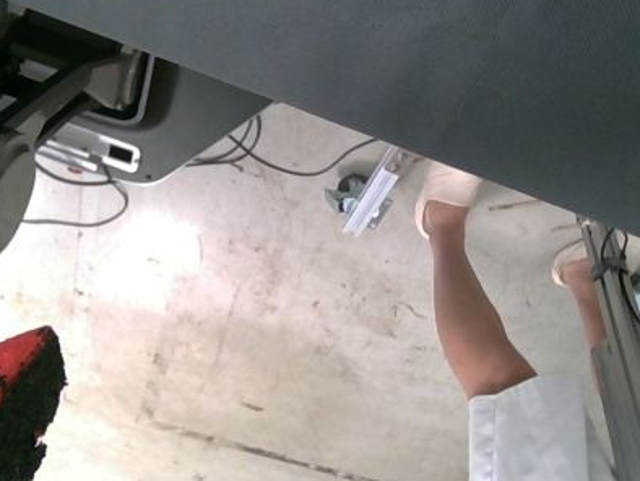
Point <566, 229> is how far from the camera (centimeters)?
147.5 cm
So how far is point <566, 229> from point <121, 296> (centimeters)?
123.0 cm
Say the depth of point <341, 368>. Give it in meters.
1.943 m
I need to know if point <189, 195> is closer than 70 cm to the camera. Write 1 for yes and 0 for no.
0
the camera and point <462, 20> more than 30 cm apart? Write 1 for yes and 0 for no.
0
